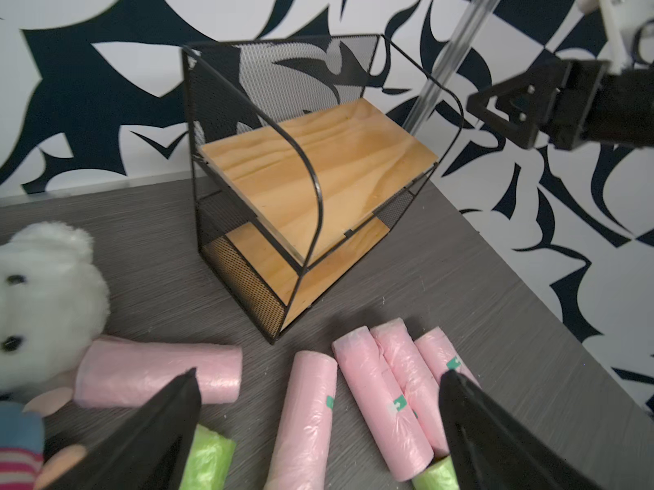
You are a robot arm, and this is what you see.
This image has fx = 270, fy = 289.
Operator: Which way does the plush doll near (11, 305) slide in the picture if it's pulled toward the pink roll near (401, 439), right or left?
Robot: Right.
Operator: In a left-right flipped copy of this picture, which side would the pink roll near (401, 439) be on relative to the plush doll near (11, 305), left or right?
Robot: Left.
